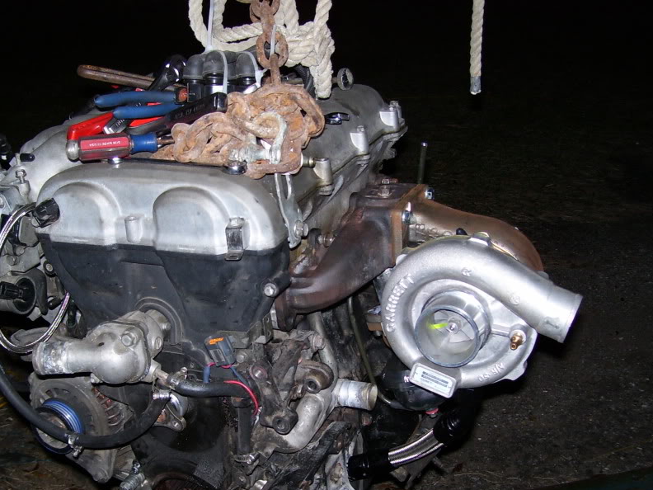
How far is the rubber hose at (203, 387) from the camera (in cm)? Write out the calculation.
Edge pixels: (160, 383), (248, 395)
Real size ≈ 9.3 cm
Size in pixels = sqrt((248 - 160)^2 + (395 - 383)^2) = 89 px
Focal length ≈ 880 px
Distance from the camera = focal length * real size / size in pixels = 880 * 9.3 / 89 = 92.0 cm
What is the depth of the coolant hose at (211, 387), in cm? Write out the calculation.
Edge pixels: (166, 383), (247, 395)
Real size ≈ 8.6 cm
Size in pixels = sqrt((247 - 166)^2 + (395 - 383)^2) = 82 px
Distance from the camera = focal length * real size / size in pixels = 880 * 8.6 / 82 = 92.3 cm
